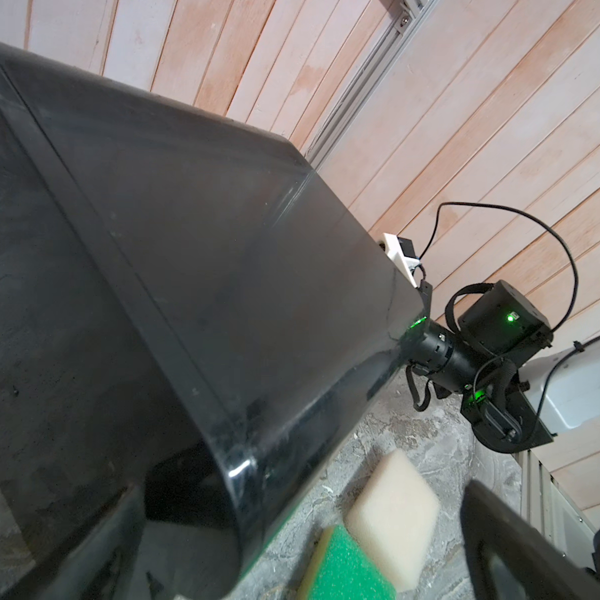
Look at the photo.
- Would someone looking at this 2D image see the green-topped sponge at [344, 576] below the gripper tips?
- Yes.
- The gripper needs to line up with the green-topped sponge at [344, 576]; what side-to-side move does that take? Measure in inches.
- Right: 1.3 in.
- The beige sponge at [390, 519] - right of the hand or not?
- Yes.
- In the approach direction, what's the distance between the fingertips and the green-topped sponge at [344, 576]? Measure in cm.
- About 7.9 cm.
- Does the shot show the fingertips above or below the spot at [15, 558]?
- Above.
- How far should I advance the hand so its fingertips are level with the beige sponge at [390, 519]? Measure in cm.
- About 13.1 cm.
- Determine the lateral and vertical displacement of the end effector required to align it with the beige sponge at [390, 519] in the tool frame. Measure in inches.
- Right: 3.3 in, down: 8.5 in.
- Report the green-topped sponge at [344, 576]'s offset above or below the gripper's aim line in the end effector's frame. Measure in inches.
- Down: 7.8 in.
